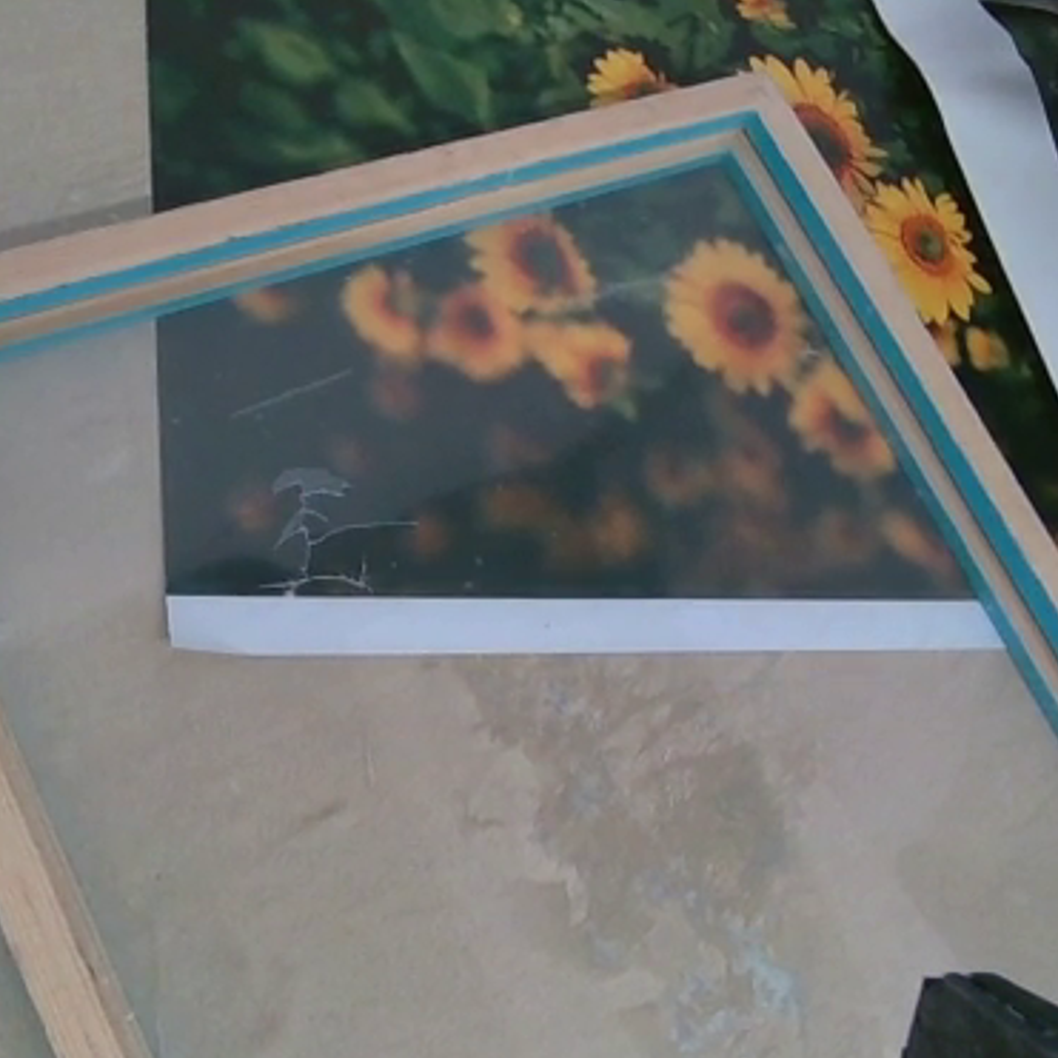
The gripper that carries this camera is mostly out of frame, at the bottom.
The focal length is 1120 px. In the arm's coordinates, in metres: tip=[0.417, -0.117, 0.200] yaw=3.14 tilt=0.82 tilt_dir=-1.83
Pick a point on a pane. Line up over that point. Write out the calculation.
Pane: pixel (523, 962)
Spot straight below the gripper: (189, 1045)
Offset right in the image ≈ 0.086 m
Offset up in the image ≈ 0.020 m
Image right, in the arm's axes = (cos(yaw), sin(yaw)) = (cos(3.14), sin(3.14)) = (-1.000, 0.002)
Image up, in the arm's axes = (-sin(yaw), cos(yaw)) = (-0.002, -1.000)
Move = offset right × image right + offset up × image up = 0.086 × (-1.000, 0.002) + 0.020 × (-0.002, -1.000) = (-0.086, -0.020) m
Goal = tip + move = (0.417, -0.117) + (-0.086, -0.020) = (0.331, -0.137) m
Length of the move = √((-0.086)² + (-0.020)²) = 0.088 m
Lined up already (within 0.02 m)? 0.088 ≥ 0.02, so no
